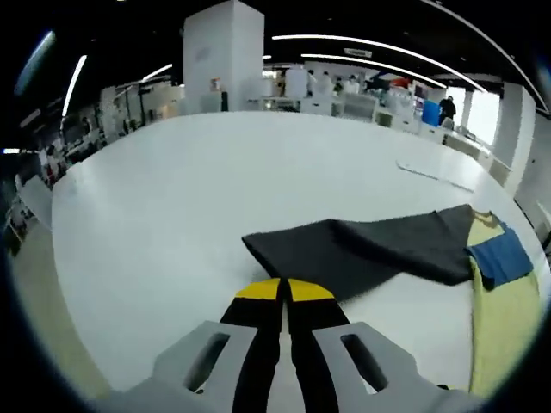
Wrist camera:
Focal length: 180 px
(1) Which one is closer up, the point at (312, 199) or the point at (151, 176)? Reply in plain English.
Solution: I'd say the point at (312, 199).
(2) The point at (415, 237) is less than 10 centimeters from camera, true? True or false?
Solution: false
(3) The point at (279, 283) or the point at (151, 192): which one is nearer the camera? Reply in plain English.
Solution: The closer one is the point at (279, 283).
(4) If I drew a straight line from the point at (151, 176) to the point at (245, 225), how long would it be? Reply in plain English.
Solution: I get 30.6 centimeters.
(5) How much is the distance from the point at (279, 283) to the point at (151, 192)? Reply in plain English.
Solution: Somewhere around 33.1 centimeters.
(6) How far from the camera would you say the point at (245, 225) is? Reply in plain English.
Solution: 23.2 centimeters or so.
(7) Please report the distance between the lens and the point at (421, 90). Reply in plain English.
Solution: Maybe 325.1 centimeters.
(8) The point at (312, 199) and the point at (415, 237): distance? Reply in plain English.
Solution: Estimated: 16.5 centimeters.
